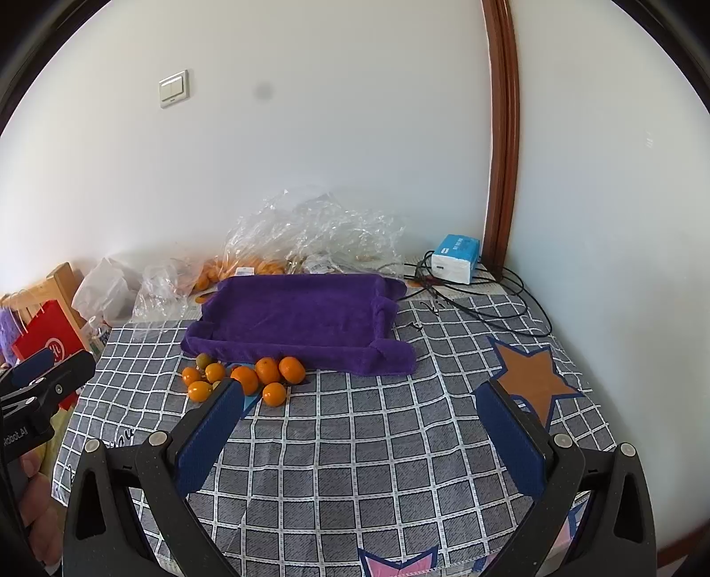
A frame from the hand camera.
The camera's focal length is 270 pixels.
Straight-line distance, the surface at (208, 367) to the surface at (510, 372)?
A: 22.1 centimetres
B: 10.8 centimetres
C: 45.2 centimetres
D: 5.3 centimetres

C

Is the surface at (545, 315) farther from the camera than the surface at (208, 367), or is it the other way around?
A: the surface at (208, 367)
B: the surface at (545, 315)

B

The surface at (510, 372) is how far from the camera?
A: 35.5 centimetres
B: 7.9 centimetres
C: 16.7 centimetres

A

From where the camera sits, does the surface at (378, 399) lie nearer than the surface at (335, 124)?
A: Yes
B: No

A

